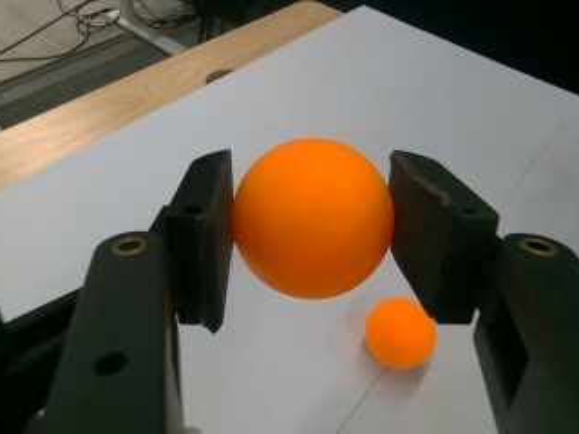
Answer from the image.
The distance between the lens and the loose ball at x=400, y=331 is 217 millimetres.
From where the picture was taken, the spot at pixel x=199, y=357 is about 233 millimetres away.
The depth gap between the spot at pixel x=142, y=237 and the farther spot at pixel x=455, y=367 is 160 millimetres.
